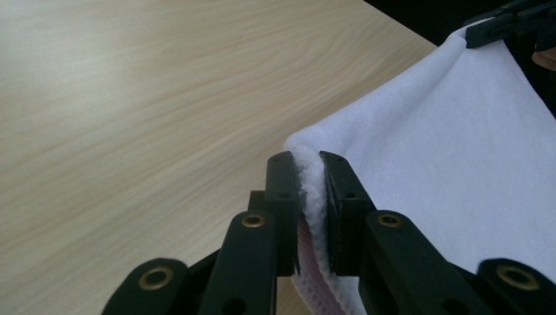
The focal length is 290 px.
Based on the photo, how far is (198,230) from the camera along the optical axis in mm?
162

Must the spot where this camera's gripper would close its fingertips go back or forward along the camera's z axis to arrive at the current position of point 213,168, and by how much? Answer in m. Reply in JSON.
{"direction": "forward", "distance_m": 0.077}

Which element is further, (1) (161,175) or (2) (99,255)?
(1) (161,175)

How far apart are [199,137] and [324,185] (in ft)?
0.430

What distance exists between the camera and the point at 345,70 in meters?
0.321

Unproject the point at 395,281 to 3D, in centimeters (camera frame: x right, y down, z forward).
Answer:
(2.3, 2.4, 5.5)

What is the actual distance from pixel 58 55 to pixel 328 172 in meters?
0.233

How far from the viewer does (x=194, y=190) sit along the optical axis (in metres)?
0.176

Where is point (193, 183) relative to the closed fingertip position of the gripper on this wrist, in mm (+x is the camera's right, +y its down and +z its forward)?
(-63, 9, 66)

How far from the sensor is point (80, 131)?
179 millimetres

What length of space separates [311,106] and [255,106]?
55mm

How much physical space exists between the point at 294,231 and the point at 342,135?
0.337ft

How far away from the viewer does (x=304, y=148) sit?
12.6 centimetres

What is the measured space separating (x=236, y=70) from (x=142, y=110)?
0.097 m

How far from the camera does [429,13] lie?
50.0 centimetres

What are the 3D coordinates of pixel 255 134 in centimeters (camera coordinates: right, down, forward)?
(-1.8, -1.8, 22.0)

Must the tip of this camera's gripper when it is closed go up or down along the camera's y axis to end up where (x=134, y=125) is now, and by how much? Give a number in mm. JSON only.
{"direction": "up", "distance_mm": 30}

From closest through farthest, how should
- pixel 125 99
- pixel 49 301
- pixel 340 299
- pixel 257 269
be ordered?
pixel 257 269 < pixel 340 299 < pixel 49 301 < pixel 125 99

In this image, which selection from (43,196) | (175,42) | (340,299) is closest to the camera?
(340,299)

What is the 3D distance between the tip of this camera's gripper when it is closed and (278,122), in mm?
129

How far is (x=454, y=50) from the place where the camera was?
0.923ft

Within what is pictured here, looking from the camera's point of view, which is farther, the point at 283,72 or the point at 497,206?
the point at 283,72

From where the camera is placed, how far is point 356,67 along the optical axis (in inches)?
13.09

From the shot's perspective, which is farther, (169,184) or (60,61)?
(60,61)

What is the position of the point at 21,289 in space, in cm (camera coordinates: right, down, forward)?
(-11.3, 5.8, 12.4)

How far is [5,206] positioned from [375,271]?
17.6cm

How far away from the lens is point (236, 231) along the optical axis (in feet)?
0.220
